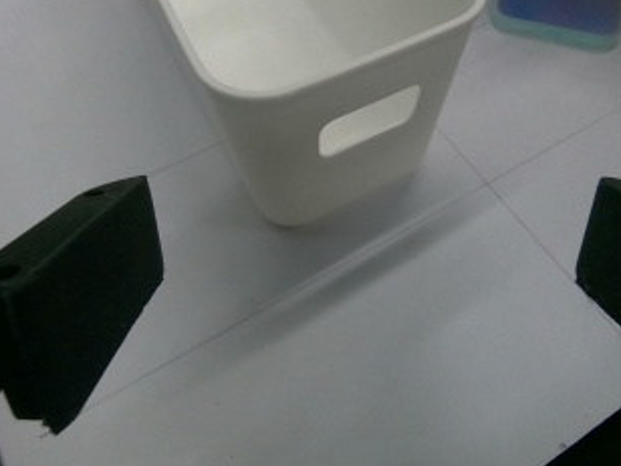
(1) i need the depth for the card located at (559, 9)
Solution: About 26.2 cm from the camera.
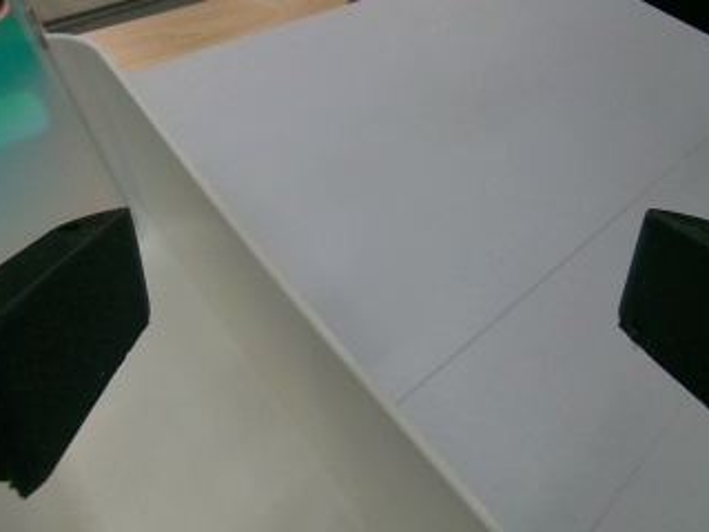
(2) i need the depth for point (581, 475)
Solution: About 21.7 cm from the camera.
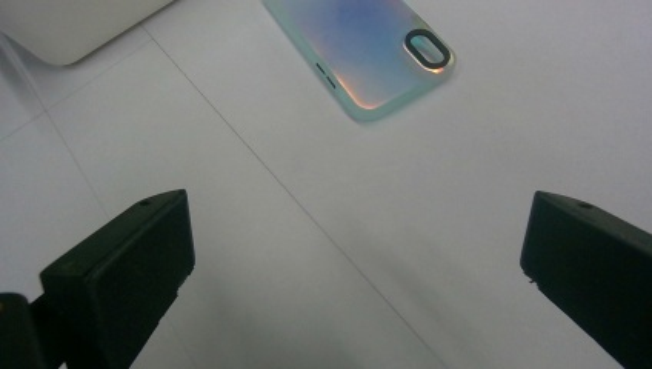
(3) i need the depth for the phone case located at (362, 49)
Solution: About 22.7 cm from the camera.
